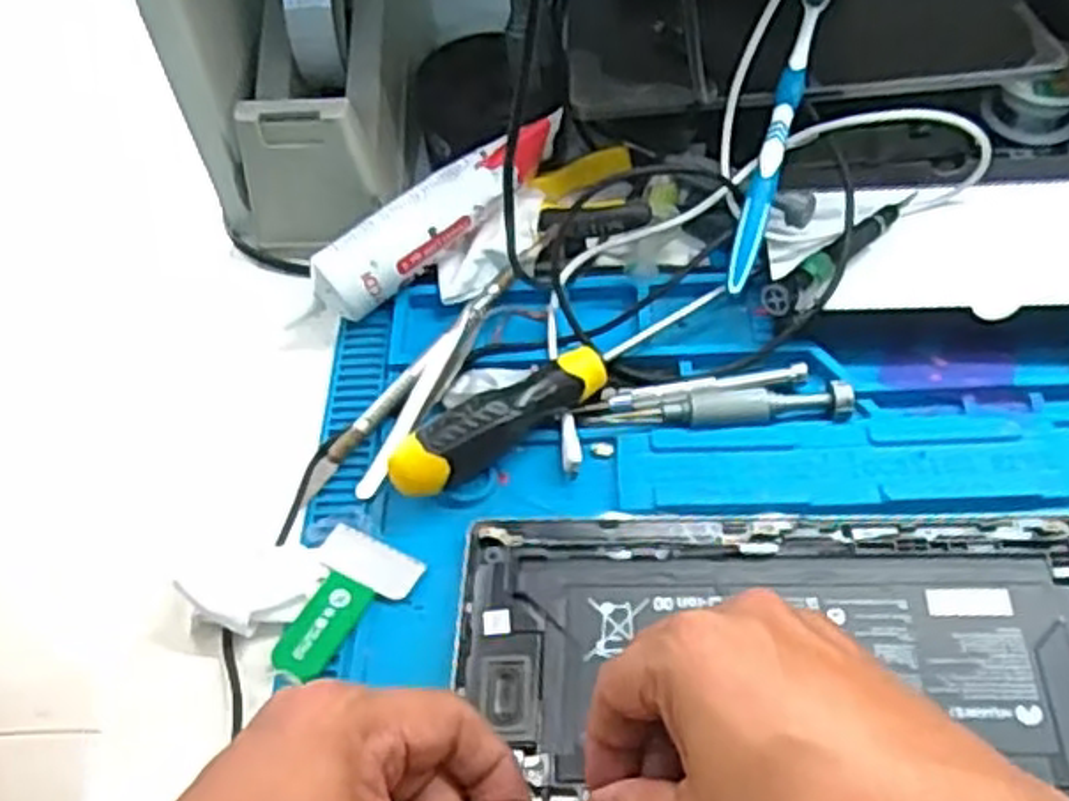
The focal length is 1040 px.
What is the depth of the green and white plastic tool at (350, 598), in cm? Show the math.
Edge pixels: (370, 535), (294, 683)
Real span parallel to the image plane ≈ 6.7 cm
Apparent span = √((370 - 294)² + (683 - 535)²) = 166 px
Depth = focal length × real span / apparent span = 1040 × 6.7 / 166 = 42.0 cm
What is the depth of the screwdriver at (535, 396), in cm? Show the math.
Edge pixels: (392, 486), (723, 287)
Real span parallel to the image plane ≈ 17.2 cm
Apparent span = √((723 - 392)² + (486 - 287)²) = 386 px
Depth = focal length × real span / apparent span = 1040 × 17.2 / 386 = 46.3 cm
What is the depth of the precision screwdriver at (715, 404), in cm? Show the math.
Edge pixels: (575, 415), (856, 399)
Real span parallel to the image plane ≈ 12.5 cm
Apparent span = √((856 - 575)² + (415 - 399)²) = 281 px
Depth = focal length × real span / apparent span = 1040 × 12.5 / 281 = 46.3 cm
